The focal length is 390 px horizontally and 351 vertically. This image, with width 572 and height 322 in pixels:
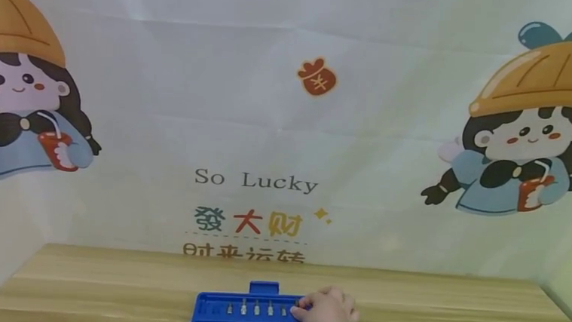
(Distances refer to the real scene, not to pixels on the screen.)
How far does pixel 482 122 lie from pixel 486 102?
3.7 centimetres

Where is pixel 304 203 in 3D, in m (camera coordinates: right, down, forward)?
(0.034, 0.085, 0.705)

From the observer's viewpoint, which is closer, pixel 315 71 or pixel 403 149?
pixel 315 71

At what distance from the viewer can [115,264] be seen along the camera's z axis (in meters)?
0.744

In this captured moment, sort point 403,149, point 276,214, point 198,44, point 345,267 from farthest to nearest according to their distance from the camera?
point 345,267 > point 276,214 > point 403,149 > point 198,44

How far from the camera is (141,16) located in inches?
20.93

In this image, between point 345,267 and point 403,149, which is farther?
point 345,267

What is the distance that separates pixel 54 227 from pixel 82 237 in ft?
0.181

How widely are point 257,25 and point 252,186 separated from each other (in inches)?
11.71

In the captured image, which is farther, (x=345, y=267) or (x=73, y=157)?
(x=345, y=267)

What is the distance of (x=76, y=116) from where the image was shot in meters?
0.637

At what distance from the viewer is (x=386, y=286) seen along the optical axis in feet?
2.483

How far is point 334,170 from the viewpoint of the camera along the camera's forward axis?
66.6cm

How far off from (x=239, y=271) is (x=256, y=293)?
0.093 metres

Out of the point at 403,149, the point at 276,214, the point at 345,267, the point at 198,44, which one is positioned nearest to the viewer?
the point at 198,44

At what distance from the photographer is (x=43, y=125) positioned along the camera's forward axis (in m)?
0.657

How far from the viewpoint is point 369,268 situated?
79.5 centimetres

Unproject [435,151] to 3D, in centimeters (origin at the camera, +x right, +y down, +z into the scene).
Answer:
(24.3, -1.8, 64.4)

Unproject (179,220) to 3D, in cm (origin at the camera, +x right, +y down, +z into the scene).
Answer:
(-20.3, 12.5, 73.4)

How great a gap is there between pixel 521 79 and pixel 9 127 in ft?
2.661

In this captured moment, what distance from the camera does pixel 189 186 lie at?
683mm

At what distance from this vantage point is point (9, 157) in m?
0.641

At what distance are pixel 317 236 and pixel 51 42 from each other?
22.80 inches
